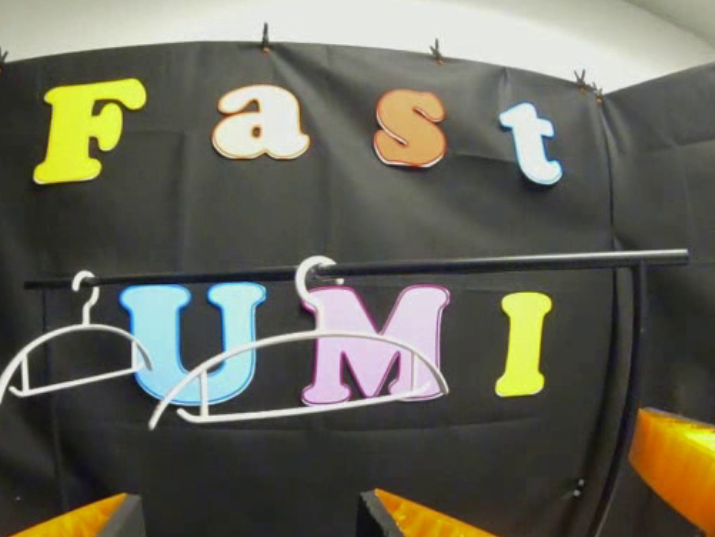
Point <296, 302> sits 1021 millimetres from the camera.
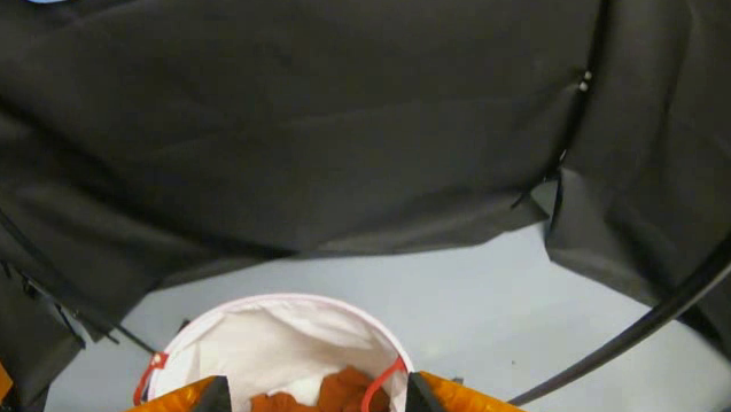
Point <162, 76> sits 557 millimetres from the camera.
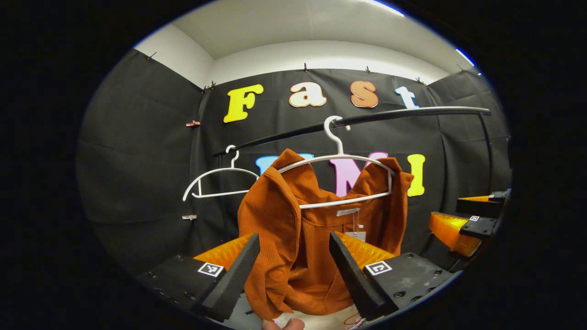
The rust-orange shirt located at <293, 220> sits 215 millimetres from the camera.
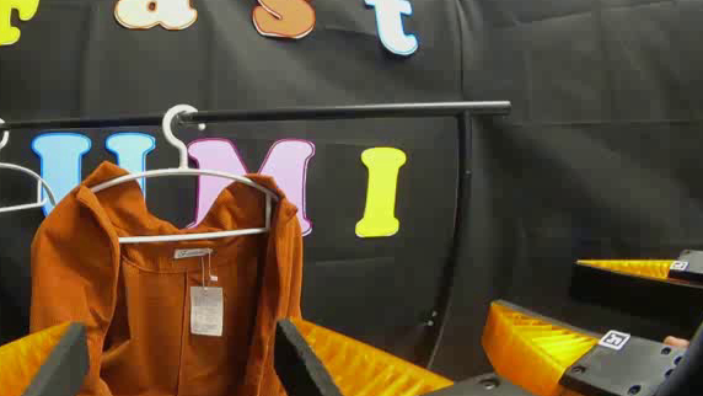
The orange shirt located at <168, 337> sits 536 millimetres from the camera.
